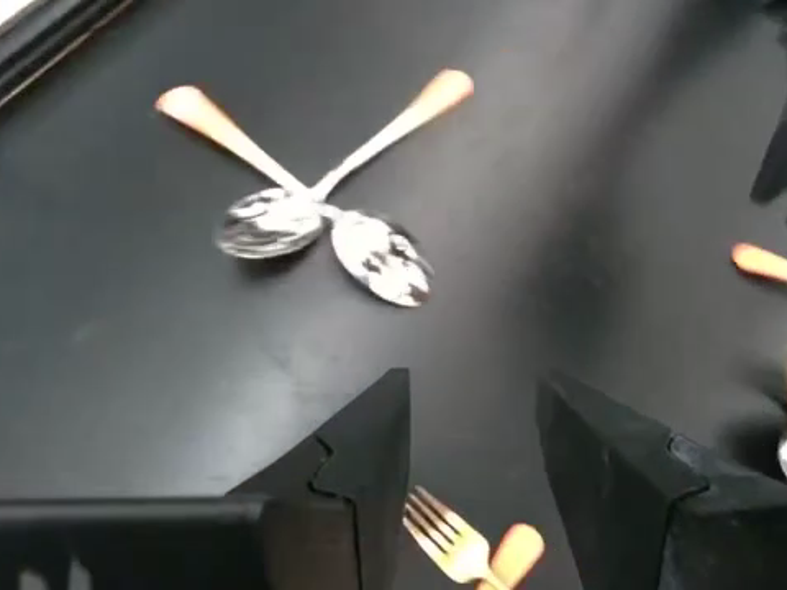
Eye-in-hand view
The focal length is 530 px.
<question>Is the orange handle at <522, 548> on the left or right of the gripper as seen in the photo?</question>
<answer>Right</answer>
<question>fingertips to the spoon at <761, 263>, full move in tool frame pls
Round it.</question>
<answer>21 cm to the right, then 4 cm down, then 25 cm forward</answer>
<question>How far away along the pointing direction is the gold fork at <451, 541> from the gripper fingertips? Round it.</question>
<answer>Around 11 cm</answer>
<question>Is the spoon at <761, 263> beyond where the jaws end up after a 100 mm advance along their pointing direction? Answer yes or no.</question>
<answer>Yes</answer>
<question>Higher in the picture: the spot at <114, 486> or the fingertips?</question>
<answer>The fingertips</answer>
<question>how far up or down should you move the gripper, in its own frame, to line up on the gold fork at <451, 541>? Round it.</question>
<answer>15 cm down</answer>
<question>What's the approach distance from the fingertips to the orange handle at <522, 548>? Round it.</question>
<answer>Around 11 cm</answer>
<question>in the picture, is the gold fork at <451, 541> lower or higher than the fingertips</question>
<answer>Lower</answer>
